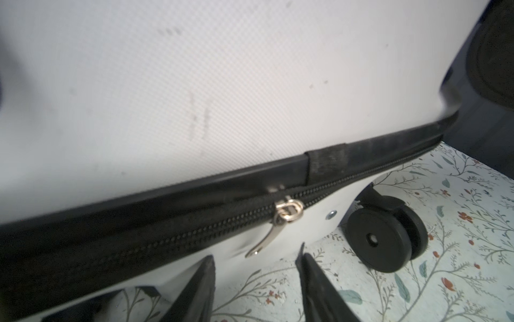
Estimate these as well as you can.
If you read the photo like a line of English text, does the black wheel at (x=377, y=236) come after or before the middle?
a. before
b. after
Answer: b
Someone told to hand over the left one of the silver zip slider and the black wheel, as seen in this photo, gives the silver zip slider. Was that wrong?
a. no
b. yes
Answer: a
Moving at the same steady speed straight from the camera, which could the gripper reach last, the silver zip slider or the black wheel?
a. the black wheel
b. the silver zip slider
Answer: a
